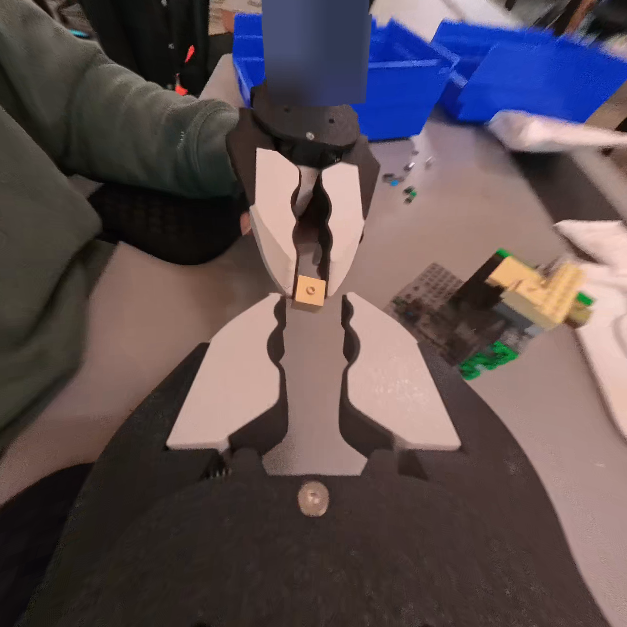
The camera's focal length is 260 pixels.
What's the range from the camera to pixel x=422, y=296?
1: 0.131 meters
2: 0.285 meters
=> 2
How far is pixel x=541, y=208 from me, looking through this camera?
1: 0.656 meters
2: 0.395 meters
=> 2
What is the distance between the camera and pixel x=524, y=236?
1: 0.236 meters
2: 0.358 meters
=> 2
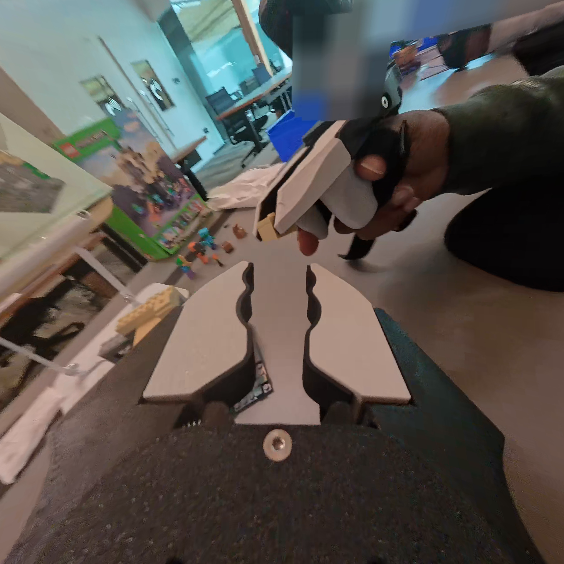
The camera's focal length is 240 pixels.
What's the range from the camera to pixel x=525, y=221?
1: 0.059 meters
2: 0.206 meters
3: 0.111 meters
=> 2
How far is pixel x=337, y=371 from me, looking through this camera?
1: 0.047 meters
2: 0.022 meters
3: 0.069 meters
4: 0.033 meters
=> 3
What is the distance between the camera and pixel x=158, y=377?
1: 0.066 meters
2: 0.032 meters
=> 1
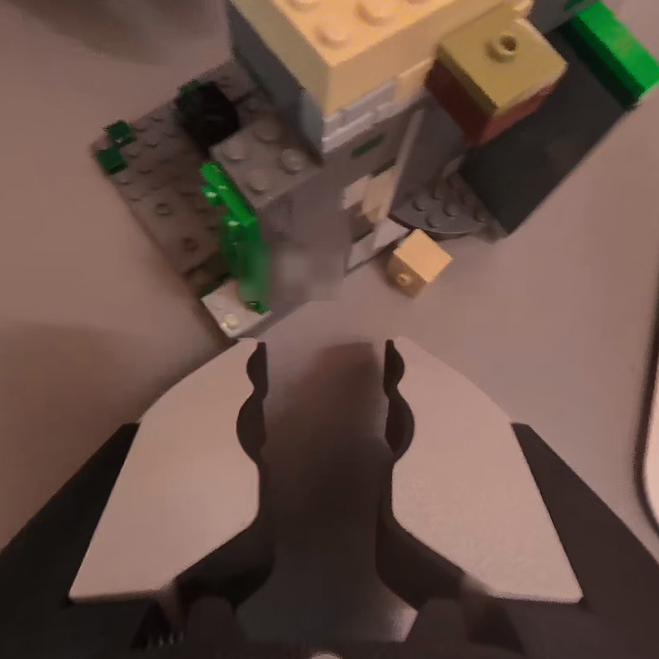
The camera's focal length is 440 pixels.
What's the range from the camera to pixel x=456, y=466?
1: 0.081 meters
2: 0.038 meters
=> 1
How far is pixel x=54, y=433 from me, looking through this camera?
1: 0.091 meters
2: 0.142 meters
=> 2
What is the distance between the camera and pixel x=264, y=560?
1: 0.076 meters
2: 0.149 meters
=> 1
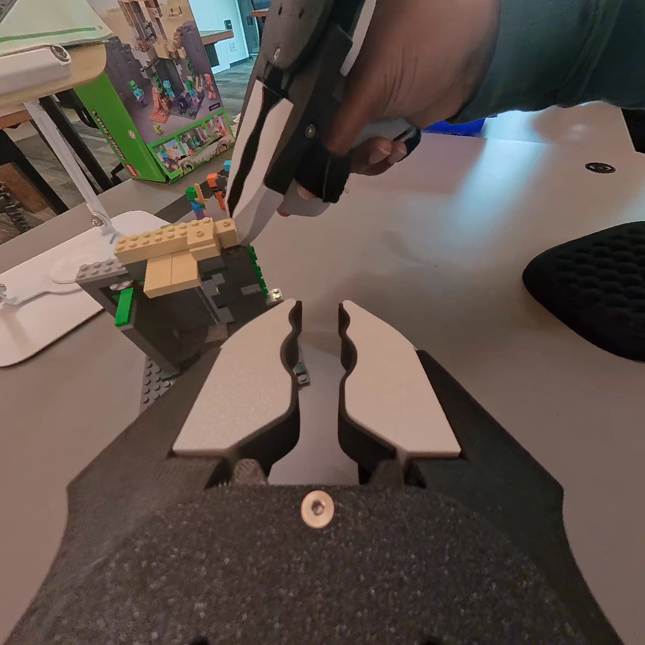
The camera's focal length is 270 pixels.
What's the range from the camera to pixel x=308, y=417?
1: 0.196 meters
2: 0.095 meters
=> 1
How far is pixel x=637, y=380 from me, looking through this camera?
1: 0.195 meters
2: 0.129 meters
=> 1
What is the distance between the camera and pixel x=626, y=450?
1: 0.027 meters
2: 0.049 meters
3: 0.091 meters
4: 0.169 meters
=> 4
